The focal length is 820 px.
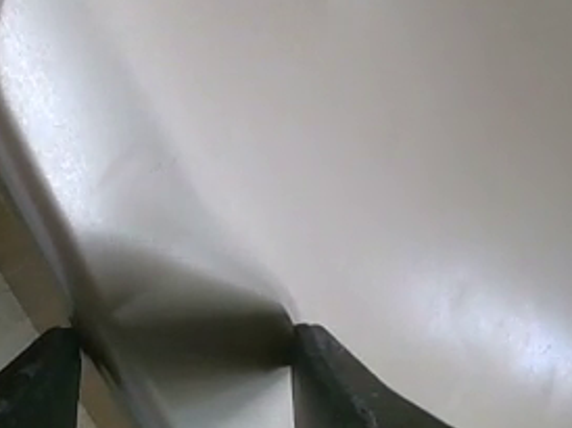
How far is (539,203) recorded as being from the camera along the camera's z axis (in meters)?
0.183

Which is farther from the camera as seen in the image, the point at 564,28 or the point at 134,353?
the point at 564,28

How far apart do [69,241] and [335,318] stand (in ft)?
0.184

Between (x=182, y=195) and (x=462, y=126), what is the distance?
0.203 ft

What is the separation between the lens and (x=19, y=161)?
0.119 metres

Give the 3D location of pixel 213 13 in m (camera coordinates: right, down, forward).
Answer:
(-0.012, -0.032, 0.130)

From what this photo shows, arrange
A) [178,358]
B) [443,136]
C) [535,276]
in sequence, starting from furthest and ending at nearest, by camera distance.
[535,276] > [443,136] > [178,358]

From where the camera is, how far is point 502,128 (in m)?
0.172

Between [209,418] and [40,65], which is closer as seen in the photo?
[40,65]

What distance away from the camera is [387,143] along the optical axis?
0.156m

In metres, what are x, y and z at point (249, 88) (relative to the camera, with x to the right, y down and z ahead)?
(-0.006, -0.021, 0.137)

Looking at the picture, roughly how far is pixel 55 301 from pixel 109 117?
0.036 m

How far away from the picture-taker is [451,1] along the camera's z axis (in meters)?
0.157

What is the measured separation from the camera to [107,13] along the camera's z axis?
0.120 m

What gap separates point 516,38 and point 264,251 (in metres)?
0.069

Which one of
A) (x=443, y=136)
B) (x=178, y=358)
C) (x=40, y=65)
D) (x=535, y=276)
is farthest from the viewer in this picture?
(x=535, y=276)

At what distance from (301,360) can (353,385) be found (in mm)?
29

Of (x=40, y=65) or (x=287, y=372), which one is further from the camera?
(x=287, y=372)

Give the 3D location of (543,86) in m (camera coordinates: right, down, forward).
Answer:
(0.053, -0.026, 0.177)

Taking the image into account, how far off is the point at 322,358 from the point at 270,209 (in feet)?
0.101

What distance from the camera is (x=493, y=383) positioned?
186 millimetres

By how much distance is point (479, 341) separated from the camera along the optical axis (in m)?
0.180

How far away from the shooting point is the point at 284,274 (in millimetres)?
148
